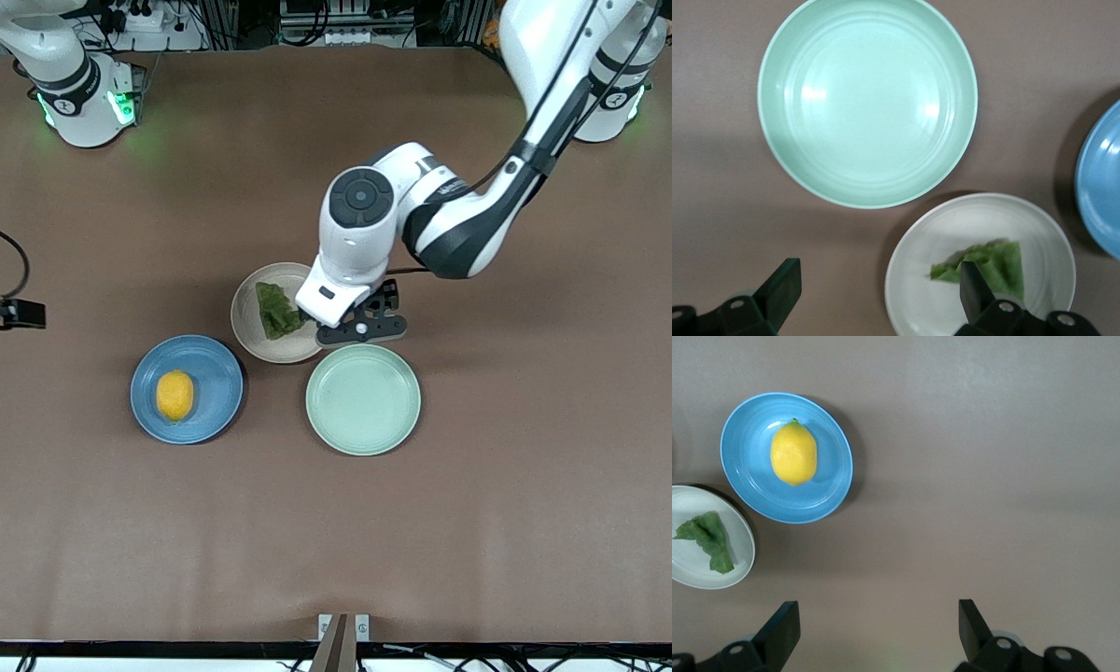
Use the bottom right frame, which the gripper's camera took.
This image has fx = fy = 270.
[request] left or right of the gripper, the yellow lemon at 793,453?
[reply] Left!
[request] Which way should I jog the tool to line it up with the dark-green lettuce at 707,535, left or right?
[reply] For the dark-green lettuce at 707,535, it's left.
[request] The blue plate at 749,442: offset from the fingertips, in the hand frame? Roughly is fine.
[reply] It's 21 centimeters to the left, 13 centimeters up and 26 centimeters forward.
